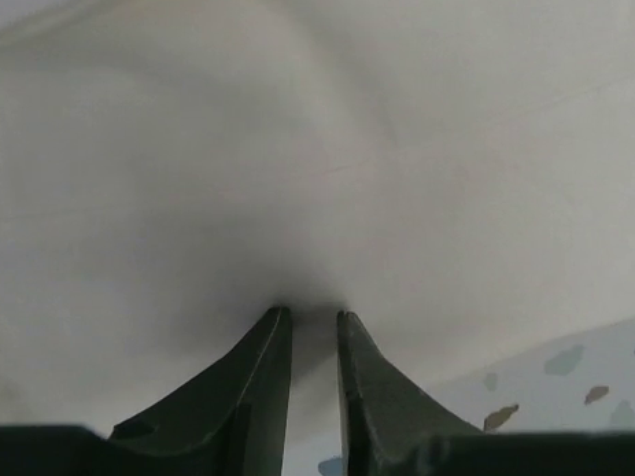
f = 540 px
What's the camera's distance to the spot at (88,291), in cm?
14.1 cm.

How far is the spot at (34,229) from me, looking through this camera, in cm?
13.1 cm.

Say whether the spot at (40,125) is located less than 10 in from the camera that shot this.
Yes.

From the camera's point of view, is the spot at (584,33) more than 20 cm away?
No.

